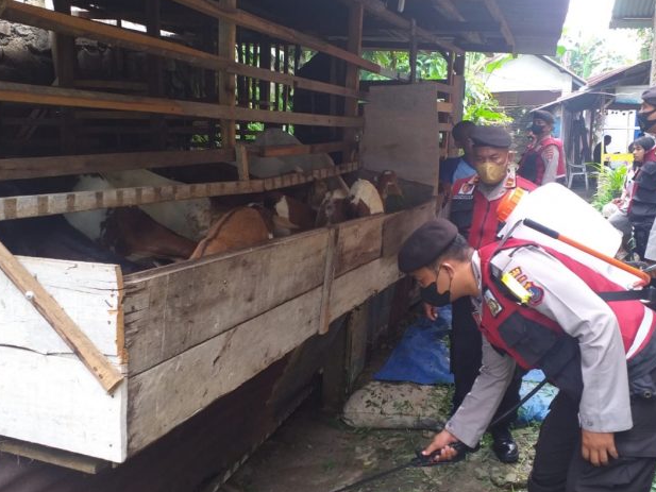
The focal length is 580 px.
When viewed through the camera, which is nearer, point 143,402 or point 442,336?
point 143,402

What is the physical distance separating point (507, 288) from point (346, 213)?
4.67 ft

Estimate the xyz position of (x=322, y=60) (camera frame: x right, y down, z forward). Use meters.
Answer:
(-0.05, -1.90, 6.01)

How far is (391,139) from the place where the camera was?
429cm

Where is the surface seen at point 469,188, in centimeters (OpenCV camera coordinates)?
(94, -38, 389)

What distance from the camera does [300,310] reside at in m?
2.36

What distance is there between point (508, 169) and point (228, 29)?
1.92 meters

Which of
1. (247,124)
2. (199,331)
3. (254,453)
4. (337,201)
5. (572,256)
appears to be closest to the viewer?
(199,331)

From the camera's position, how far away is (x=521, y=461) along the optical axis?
364 centimetres

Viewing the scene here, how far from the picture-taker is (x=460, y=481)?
351 centimetres

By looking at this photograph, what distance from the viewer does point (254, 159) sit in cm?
327

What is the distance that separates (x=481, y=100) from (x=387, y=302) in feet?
31.8

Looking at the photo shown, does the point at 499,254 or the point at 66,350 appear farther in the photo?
the point at 499,254

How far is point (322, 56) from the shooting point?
19.7 ft

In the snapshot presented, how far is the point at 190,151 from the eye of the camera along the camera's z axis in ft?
8.47

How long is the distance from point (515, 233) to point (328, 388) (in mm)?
2580

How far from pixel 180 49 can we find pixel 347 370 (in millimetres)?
2632

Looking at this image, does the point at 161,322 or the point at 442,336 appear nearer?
the point at 161,322

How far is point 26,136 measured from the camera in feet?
13.8

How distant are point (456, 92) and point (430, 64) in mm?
6423

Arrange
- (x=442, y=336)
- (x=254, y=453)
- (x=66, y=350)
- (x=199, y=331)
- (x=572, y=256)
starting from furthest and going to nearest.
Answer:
1. (x=442, y=336)
2. (x=254, y=453)
3. (x=572, y=256)
4. (x=199, y=331)
5. (x=66, y=350)

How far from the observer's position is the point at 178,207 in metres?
2.47

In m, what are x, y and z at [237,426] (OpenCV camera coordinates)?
(-0.45, 0.90, 2.90)
